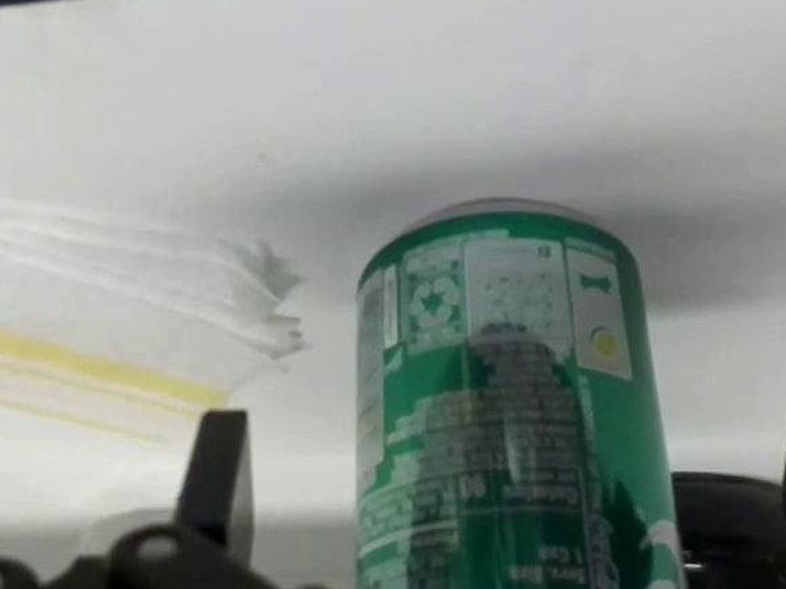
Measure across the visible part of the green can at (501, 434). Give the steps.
Real size ≈ 5.5 cm
Edge pixels: (355, 445), (661, 423)
Size in pixels = sqrt((661 - 355)^2 + (445 - 423)^2) = 307 px
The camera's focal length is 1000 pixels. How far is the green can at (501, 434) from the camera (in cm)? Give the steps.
Depth = focal length * real size / size in pixels = 1000 * 5.5 / 307 = 17.9 cm
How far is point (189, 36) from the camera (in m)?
0.152
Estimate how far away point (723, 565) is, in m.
0.307
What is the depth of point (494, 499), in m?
0.162
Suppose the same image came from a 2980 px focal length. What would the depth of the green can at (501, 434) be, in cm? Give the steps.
Depth = focal length * real size / size in pixels = 2980 * 5.5 / 307 = 53.4 cm
